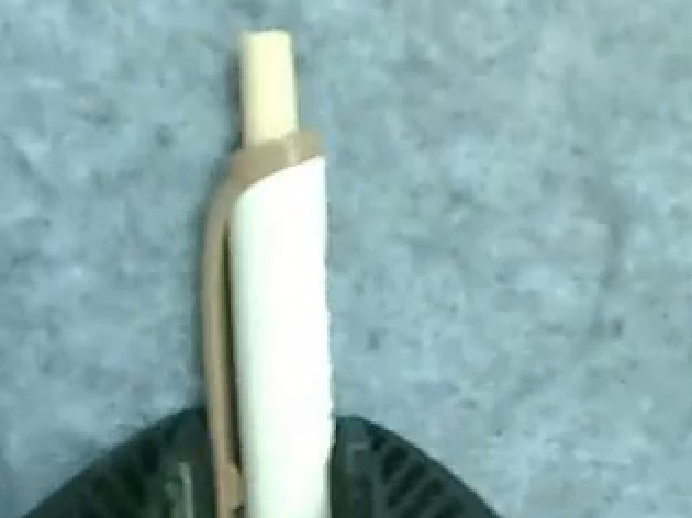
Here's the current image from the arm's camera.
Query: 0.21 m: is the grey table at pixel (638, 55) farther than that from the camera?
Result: no
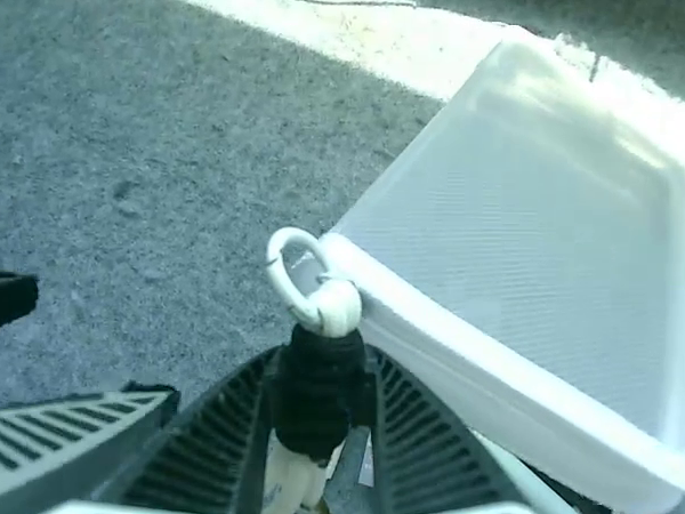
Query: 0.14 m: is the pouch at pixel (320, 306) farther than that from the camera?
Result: no
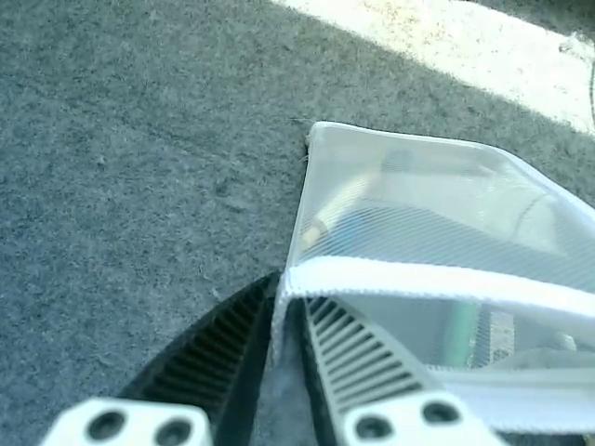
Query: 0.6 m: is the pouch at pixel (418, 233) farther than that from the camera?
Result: no
